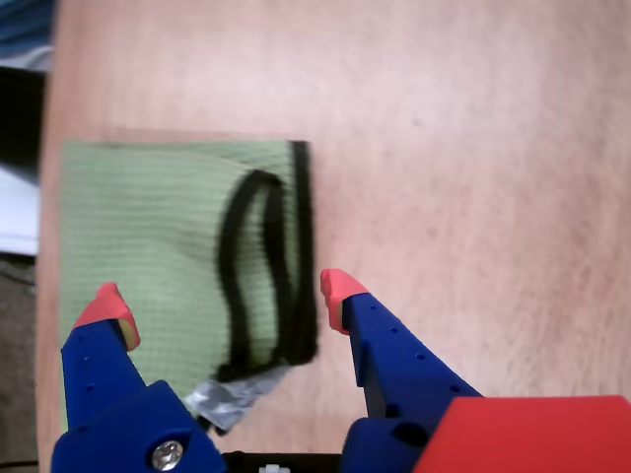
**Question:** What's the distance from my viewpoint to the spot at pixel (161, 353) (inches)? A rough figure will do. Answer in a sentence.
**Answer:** The camera sees the spot at pixel (161, 353) at a depth of 13 inches.

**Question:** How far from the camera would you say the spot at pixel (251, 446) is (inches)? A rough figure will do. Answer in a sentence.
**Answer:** The spot at pixel (251, 446) is at a depth of 14 inches.

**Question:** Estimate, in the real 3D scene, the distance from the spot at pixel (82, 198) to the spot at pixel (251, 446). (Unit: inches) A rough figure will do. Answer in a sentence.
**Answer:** The straight-line distance between the spot at pixel (82, 198) and the spot at pixel (251, 446) is 7 inches.

